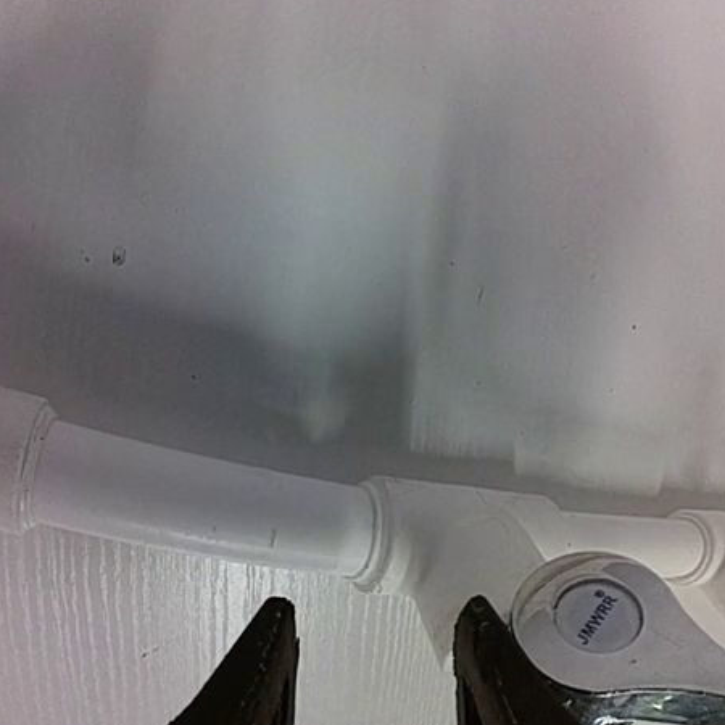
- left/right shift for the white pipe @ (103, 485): 2.5 inches left
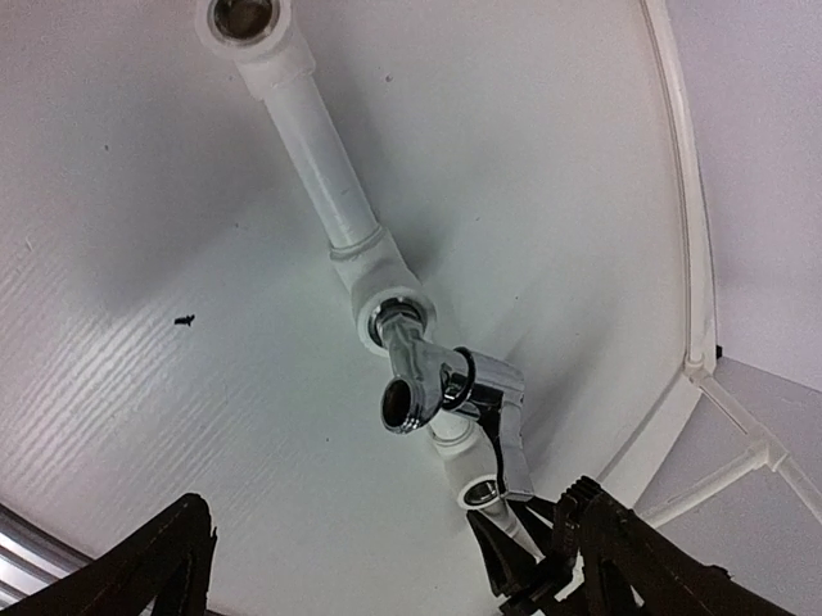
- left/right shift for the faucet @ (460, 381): 1.0 inches right
